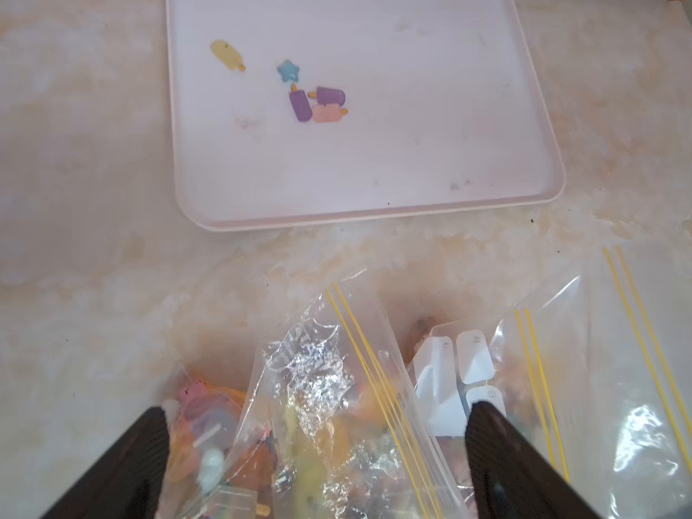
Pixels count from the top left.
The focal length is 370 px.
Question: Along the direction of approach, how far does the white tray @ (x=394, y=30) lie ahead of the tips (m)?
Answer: 0.364

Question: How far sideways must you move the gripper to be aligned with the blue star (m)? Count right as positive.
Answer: -0.022

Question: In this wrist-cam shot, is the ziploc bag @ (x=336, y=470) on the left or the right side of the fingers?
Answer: right

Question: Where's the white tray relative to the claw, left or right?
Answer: right

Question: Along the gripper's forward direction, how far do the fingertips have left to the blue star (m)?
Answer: 0.304

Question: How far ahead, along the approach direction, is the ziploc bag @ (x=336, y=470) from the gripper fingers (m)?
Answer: 0.052

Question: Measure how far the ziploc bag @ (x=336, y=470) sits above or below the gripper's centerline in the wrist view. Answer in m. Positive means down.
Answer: +0.109

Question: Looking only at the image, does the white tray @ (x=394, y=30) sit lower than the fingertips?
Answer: no

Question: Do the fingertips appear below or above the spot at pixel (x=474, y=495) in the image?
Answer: above

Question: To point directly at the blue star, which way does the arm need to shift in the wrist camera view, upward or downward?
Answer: up

